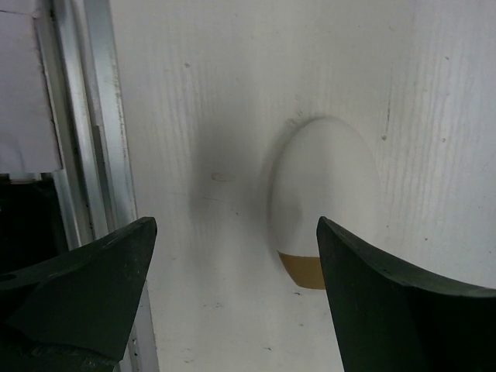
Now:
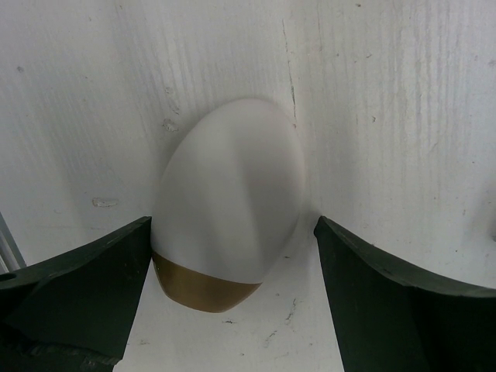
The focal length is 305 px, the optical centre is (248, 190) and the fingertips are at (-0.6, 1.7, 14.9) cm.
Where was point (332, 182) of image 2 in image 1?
[404, 184]
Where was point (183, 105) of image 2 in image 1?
[305, 110]
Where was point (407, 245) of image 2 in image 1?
[452, 242]
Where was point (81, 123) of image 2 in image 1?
[222, 113]
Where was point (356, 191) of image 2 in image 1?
[421, 194]
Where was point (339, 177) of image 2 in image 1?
[410, 181]
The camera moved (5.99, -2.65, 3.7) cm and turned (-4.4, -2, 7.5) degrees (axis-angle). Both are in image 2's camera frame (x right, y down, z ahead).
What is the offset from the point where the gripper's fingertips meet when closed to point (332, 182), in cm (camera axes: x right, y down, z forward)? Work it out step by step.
Match in image 1: (404, 184)
Lens distortion: small
Corrected for the turn = (404, 184) rotated by (4.4, 2, -7.5) degrees = (415, 139)
Shift in x = 415 - 332 = 83 px
Pixels from centre = 415 - 248 = 167 px
Depth = (focal length * move right - pixels from centre * move ahead) / shift = (305 * 5.99 - 167 * 3.7) / 83 = (1826.95 - 617.9) / 83 = 1209.05 / 83 = 14.6 cm
Right of the camera = (x - centre x) * depth / focal length = (332 - 248) * 14.6 / 305 = 4.0 cm
Down from the camera = (y - centre y) * depth / focal length = (182 - 190) * 14.6 / 305 = -0.4 cm
Offset = (right, down, depth) - fingertips = (4.0, -0.4, 14.6) - (-0.6, 1.7, 14.9) = (4.6, -2.1, -0.3) cm
Is that point where the fingertips would close? maybe
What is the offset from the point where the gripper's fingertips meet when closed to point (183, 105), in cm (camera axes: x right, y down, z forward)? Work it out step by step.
Match in image 1: (305, 110)
Lens distortion: small
Corrected for the turn = (305, 110) rotated by (4.4, 2, -7.5) degrees = (305, 76)
Shift in x = 305 - 183 = 122 px
Pixels from centre = 305 - 248 = 57 px
Depth = (focal length * move right - pixels from centre * move ahead) / shift = (305 * 5.99 - 57 * 3.7) / 122 = (1826.95 - 210.9) / 122 = 1616.05 / 122 = 13.2 cm
Right of the camera = (x - centre x) * depth / focal length = (183 - 248) * 13.2 / 305 = -2.8 cm
Down from the camera = (y - centre y) * depth / focal length = (105 - 190) * 13.2 / 305 = -3.7 cm
Offset = (right, down, depth) - fingertips = (-2.8, -3.7, 13.2) - (-0.6, 1.7, 14.9) = (-2.2, -5.4, -1.7) cm
Is that point where the fingertips would close? no
